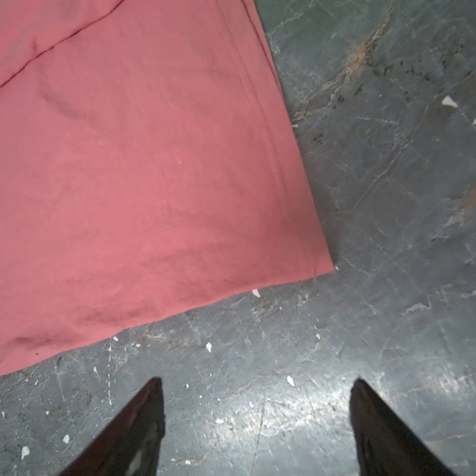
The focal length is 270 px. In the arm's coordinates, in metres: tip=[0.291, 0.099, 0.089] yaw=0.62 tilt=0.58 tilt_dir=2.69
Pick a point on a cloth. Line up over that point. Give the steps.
Cloth: at (101, 175)
Where the gripper would land: (292, 326)
Gap right in the image ~ -0.150 m
Gap up in the image ~ 0.101 m
Image right, in the arm's axes = (cos(yaw), sin(yaw)) = (cos(0.62), sin(0.62)) = (0.814, 0.581)
Image up, in the arm's axes = (-sin(yaw), cos(yaw)) = (-0.581, 0.814)
Move = gap right * image right + gap up * image up = -0.150 * (0.814, 0.581) + 0.101 * (-0.581, 0.814) = (-0.181, -0.005) m
New position = tip + move = (0.291, 0.099) + (-0.181, -0.005) = (0.110, 0.094) m
Distance to move = sqrt((-0.181)**2 + (-0.005)**2) = 0.181 m
Lined up before moving (within 0.02 m)? 0.181 >= 0.02, so no
